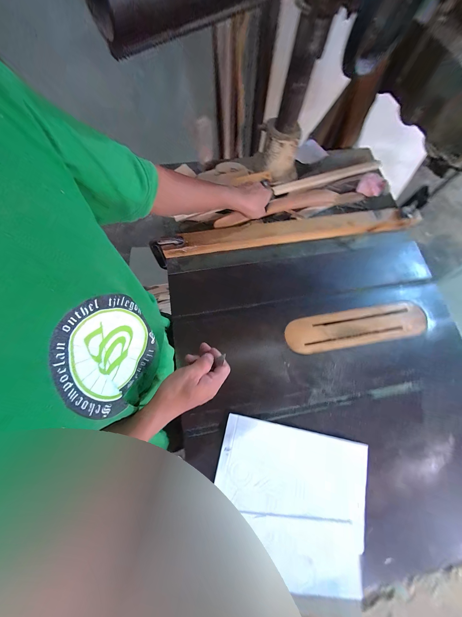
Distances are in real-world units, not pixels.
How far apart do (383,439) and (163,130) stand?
1.02 meters

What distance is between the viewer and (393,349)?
54.4 cm

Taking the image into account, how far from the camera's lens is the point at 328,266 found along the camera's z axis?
613 mm

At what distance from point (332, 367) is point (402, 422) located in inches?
7.85

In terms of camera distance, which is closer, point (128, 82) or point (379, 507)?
point (379, 507)

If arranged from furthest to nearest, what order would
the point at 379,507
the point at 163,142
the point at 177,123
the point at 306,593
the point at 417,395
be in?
the point at 163,142
the point at 177,123
the point at 417,395
the point at 379,507
the point at 306,593

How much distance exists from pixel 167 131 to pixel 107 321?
0.67m

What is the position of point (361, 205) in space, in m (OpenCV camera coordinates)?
(0.415, -0.326, 0.674)

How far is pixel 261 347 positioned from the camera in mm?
542

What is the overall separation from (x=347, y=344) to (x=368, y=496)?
32.4cm

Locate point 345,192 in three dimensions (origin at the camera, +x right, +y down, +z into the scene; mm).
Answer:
(364, -369, 673)

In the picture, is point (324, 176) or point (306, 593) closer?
point (306, 593)

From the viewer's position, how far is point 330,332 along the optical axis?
0.56 m

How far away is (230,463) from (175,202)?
572mm

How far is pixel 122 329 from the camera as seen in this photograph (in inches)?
11.55

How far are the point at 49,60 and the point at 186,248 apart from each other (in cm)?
61.4

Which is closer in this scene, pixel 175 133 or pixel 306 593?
pixel 306 593

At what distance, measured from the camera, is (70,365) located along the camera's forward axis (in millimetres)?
218

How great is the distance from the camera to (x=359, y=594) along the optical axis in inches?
15.73

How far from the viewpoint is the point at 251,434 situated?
479mm

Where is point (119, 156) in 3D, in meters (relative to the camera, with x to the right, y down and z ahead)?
(-0.174, -0.238, 0.330)

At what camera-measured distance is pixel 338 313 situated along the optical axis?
574 mm

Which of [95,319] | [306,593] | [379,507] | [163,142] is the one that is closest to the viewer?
[95,319]
